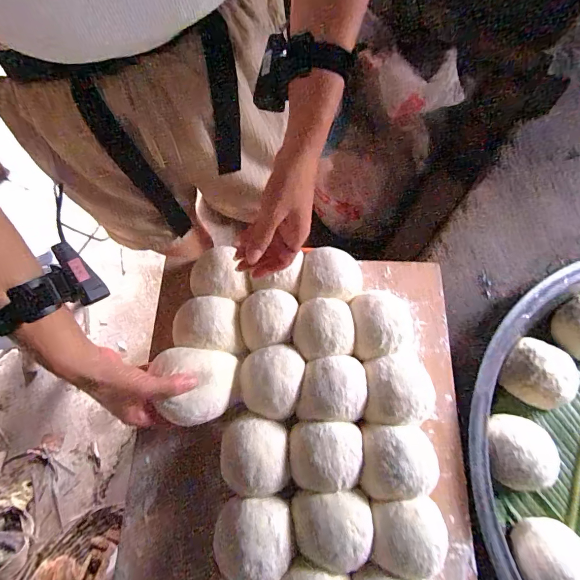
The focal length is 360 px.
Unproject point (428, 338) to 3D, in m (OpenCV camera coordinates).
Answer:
(0.192, 0.068, 0.517)

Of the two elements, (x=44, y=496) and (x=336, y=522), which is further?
(x=44, y=496)

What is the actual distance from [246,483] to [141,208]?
0.41 m

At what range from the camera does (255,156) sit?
0.51m

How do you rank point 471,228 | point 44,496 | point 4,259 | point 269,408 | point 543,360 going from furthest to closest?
point 44,496, point 471,228, point 543,360, point 269,408, point 4,259

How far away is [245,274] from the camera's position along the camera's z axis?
49.9cm

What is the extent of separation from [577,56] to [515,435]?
0.61m

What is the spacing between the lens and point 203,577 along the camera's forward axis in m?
0.41

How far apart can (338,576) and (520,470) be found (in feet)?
0.90

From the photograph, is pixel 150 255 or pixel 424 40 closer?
pixel 424 40

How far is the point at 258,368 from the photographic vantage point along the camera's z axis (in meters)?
0.44

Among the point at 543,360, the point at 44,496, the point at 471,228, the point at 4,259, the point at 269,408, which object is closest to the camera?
the point at 4,259

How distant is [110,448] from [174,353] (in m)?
0.89

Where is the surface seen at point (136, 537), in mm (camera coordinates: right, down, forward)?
(-184, 295, 430)

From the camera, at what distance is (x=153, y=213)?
0.56m

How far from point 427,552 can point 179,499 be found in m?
0.28

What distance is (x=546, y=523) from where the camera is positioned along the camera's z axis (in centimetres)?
48.8

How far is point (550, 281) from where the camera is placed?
21.42 inches

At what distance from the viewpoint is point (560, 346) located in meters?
0.57

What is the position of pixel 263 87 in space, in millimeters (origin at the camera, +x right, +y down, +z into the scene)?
(-29, -216, 388)

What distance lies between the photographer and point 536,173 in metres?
0.64

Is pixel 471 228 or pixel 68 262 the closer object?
pixel 68 262

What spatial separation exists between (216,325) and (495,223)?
0.48 meters
